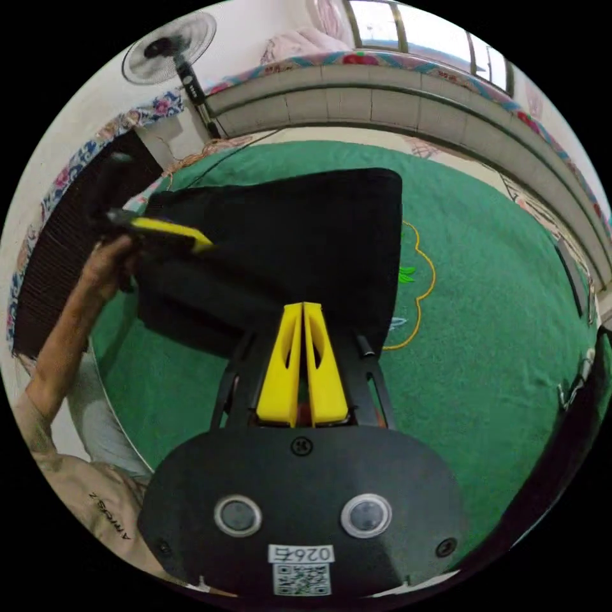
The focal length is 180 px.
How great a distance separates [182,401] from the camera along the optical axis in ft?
0.59

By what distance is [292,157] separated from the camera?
1.059ft

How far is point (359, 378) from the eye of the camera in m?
0.07

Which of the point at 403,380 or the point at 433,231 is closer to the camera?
the point at 403,380

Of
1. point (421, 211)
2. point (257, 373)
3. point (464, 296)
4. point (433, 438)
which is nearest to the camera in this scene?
point (257, 373)

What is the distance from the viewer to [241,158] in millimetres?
379

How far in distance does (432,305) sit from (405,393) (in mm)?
96

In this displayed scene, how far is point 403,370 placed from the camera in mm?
151

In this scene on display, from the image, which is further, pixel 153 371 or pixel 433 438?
pixel 153 371

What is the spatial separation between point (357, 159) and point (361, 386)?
0.40 meters

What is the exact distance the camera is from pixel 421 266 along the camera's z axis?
18.3 cm

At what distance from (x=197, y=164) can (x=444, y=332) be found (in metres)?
0.86

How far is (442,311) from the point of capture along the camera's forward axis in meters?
0.16

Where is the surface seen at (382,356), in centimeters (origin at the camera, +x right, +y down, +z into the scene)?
(7.3, 4.6, 16.1)

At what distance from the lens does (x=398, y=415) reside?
0.449ft

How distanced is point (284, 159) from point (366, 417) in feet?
1.56

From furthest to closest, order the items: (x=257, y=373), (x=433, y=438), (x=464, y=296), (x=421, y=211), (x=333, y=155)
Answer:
(x=333, y=155) > (x=421, y=211) > (x=464, y=296) > (x=433, y=438) > (x=257, y=373)

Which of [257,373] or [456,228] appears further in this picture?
[456,228]

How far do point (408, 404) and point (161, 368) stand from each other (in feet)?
1.03

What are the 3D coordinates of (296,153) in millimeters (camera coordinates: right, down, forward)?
(-26, -369, 328)

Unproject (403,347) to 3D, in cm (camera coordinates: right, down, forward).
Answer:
(9.4, 3.8, 15.8)

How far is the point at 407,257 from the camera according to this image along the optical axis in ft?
0.63

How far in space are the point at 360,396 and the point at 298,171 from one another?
0.39 m
